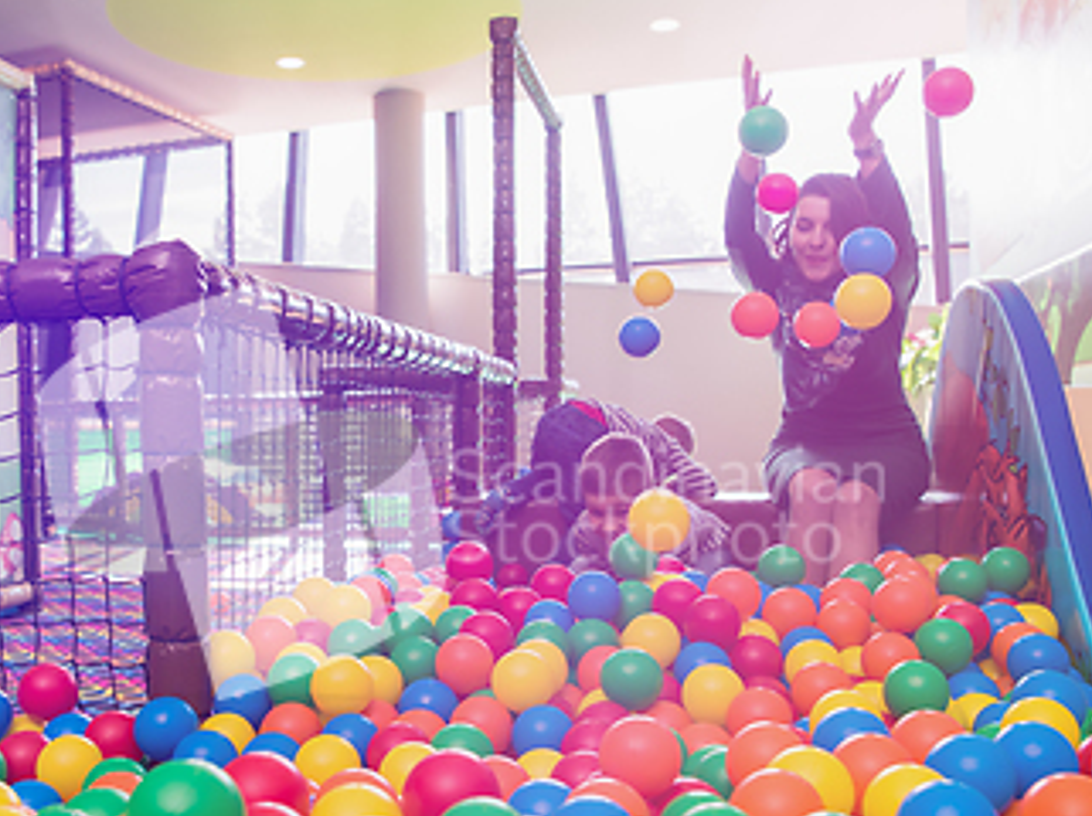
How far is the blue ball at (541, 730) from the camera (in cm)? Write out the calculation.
Opposite edges: (512, 726), (571, 726)
Physical span: about 8.6 cm
Apparent span = 571 - 512 = 59 px
Focal length: about 1020 px
Depth = focal length * physical span / apparent span = 1020 * 8.6 / 59 = 148.7 cm
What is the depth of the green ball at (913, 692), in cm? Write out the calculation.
Opposite edges: (883, 688), (949, 688)
Physical span: about 9.5 cm
Apparent span = 949 - 883 = 66 px
Depth = focal length * physical span / apparent span = 1020 * 9.5 / 66 = 146.8 cm
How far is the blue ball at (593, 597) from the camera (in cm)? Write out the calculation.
Opposite edges: (567, 597), (621, 597)
Physical span: about 9.9 cm
Apparent span = 621 - 567 = 54 px
Depth = focal length * physical span / apparent span = 1020 * 9.9 / 54 = 187.0 cm
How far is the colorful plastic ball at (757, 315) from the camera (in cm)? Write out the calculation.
Opposite edges: (729, 315), (780, 315)
Physical span: about 12.7 cm
Apparent span = 780 - 729 = 51 px
Depth = focal length * physical span / apparent span = 1020 * 12.7 / 51 = 254.0 cm
